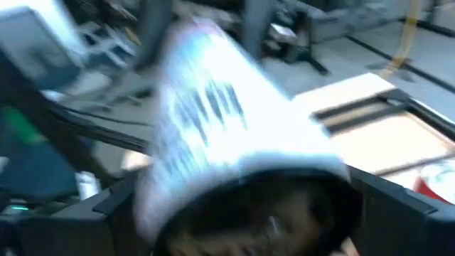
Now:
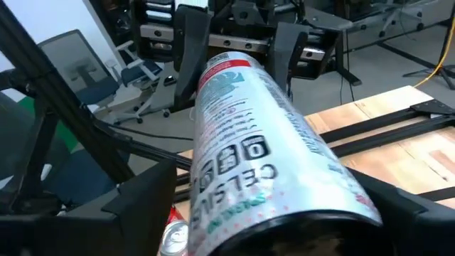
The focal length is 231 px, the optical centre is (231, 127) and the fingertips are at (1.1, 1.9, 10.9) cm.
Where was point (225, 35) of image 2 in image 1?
[193, 2]
